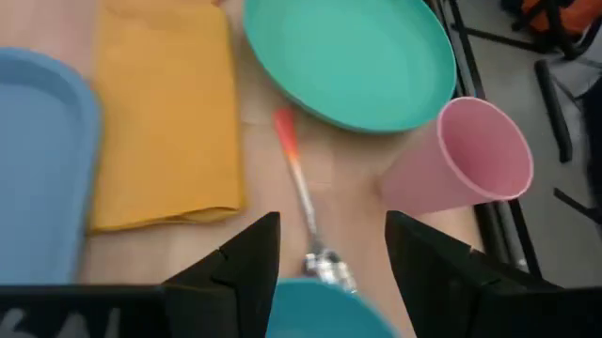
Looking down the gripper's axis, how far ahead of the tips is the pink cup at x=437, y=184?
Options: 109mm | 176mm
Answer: 109mm
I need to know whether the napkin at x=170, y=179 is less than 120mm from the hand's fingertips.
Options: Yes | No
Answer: No
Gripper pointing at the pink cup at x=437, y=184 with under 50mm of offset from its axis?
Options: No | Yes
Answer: No
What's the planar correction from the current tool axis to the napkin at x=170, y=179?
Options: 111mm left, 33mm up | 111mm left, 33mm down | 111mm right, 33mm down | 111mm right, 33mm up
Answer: 111mm left, 33mm down
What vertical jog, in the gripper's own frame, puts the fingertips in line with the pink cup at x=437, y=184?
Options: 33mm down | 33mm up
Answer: 33mm down
